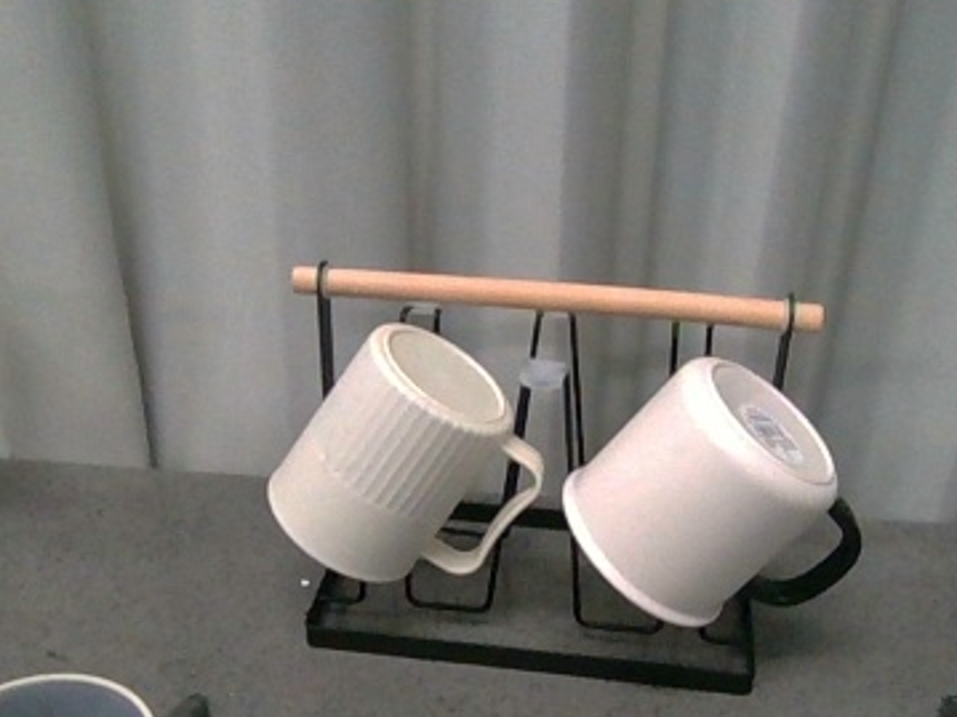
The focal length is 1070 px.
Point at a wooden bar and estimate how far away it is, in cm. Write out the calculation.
Pixel: (347, 283)
Opposite edges: (291, 278), (823, 317)
Span in the image = √((823 − 291)² + (317 − 278)²) = 533 px
Physical span ≈ 24.9 cm
Distance = focal length × physical span / span in the image = 1070 × 24.9 / 533 = 50.0 cm
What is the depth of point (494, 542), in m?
0.512
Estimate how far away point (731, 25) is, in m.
0.553
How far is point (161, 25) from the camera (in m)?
0.573
